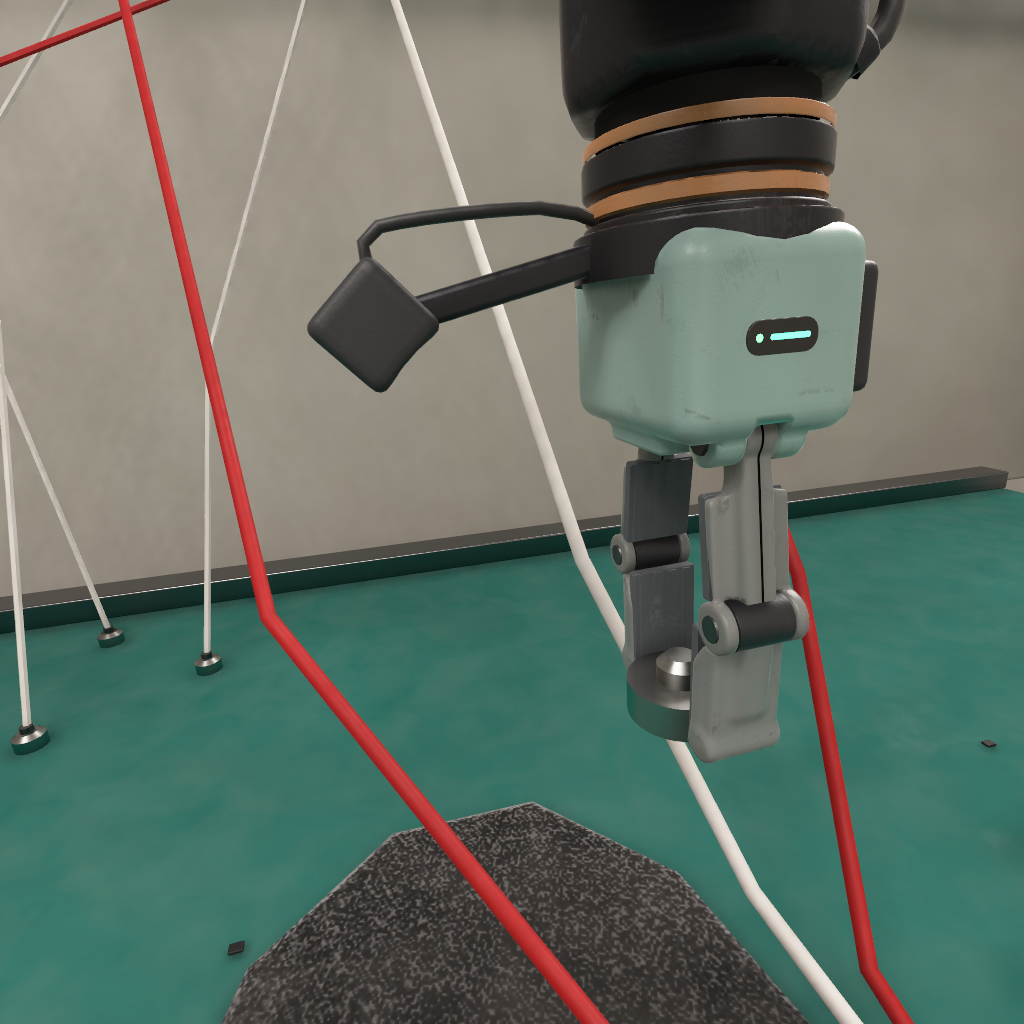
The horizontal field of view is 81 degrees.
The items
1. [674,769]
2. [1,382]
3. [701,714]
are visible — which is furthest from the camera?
[1,382]

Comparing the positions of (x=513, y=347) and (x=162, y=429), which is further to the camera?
(x=162, y=429)

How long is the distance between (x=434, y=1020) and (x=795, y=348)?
313 millimetres

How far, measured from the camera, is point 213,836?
39.3cm

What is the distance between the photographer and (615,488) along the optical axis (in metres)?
1.025

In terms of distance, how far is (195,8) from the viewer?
711 mm

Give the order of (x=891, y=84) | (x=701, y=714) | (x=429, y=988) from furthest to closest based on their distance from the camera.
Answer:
(x=891, y=84)
(x=429, y=988)
(x=701, y=714)

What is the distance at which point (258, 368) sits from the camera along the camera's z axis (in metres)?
0.833

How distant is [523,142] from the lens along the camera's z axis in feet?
2.760

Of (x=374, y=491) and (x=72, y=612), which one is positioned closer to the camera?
(x=72, y=612)

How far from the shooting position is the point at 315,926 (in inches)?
12.35

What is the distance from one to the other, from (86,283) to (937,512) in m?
1.255

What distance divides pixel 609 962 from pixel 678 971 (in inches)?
1.27

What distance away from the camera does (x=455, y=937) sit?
0.997 ft

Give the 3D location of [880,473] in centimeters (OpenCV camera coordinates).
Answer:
(71.9, -7.5, 116.3)

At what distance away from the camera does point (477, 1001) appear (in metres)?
0.274

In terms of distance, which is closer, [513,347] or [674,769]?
[513,347]

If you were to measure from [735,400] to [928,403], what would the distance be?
4.156 feet

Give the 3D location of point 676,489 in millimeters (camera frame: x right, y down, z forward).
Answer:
(58, -8, 210)

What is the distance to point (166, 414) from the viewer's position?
0.819 metres

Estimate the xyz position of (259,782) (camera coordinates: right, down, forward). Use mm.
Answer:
(-186, 199, 439)

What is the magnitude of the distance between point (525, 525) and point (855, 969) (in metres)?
0.751

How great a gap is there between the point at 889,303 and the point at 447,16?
2.806 feet
